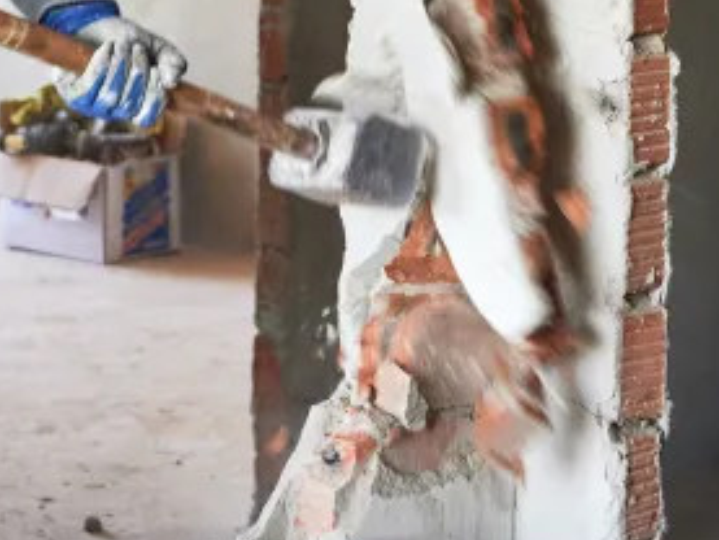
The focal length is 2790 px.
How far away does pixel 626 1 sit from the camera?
3.38m

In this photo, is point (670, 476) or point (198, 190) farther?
point (198, 190)

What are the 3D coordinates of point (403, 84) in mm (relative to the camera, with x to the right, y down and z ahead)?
(56, -235, 3543)

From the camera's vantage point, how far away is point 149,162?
30.2 feet

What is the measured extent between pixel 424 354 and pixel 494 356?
9cm

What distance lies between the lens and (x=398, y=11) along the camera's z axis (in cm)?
353

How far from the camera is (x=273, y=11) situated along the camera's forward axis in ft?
17.3

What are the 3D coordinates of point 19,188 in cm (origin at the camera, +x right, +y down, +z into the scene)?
(-112, -27, 919)

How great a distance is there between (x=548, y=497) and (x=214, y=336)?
4254 millimetres

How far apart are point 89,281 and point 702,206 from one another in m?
3.20

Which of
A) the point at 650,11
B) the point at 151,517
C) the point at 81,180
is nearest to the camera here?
the point at 650,11

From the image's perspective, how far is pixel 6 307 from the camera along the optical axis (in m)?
8.23

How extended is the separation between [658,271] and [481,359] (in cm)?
25

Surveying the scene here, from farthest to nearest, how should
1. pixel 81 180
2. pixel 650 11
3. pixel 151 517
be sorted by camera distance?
pixel 81 180 > pixel 151 517 > pixel 650 11

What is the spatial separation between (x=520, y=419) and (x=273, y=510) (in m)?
0.34

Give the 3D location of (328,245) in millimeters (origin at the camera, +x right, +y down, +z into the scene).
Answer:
(-61, -48, 5487)

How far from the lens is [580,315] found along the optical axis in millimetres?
3507

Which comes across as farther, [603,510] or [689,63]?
[689,63]

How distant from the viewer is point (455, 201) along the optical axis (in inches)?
138

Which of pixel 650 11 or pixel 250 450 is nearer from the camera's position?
pixel 650 11

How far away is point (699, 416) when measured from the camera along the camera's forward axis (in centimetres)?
607

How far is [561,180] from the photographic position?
3.50 metres

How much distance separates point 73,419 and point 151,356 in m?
0.81
